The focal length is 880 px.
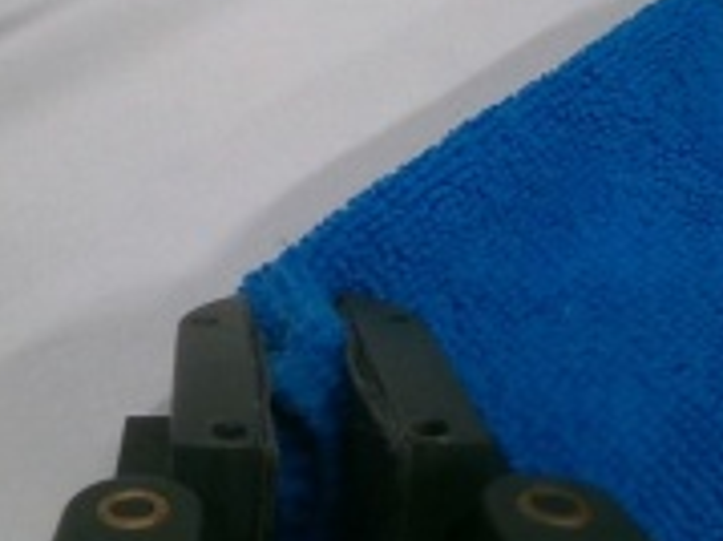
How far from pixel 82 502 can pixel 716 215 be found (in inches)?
3.58

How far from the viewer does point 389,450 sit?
2.96 inches

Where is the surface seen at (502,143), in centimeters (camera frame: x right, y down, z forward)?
(1.7, -1.6, 11.6)

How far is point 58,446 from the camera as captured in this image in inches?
4.04

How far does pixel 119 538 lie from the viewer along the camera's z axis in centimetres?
6.2

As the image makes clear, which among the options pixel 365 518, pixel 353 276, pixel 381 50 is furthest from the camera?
pixel 381 50

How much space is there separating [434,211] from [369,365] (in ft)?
0.09

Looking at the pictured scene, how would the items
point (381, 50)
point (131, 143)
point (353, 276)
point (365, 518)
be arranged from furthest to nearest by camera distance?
point (381, 50) > point (131, 143) > point (353, 276) > point (365, 518)

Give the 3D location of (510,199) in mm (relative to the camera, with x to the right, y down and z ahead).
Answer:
(18, -8, 113)

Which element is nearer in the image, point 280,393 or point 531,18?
point 280,393

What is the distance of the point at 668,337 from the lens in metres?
0.11

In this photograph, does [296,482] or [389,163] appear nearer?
[296,482]

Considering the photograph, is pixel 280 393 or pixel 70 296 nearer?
pixel 280 393

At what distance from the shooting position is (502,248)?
0.11 m

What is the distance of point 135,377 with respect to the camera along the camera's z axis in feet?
0.36

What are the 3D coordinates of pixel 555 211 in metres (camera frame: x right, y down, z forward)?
(0.023, -0.007, 0.115)

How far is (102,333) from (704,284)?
75mm

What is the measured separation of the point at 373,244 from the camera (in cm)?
10.4

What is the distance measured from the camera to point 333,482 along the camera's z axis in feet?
0.29

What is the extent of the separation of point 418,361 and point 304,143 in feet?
0.20

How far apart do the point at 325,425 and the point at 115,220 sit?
0.162ft

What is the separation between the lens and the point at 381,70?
0.15 meters

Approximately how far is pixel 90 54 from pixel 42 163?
2.2 centimetres
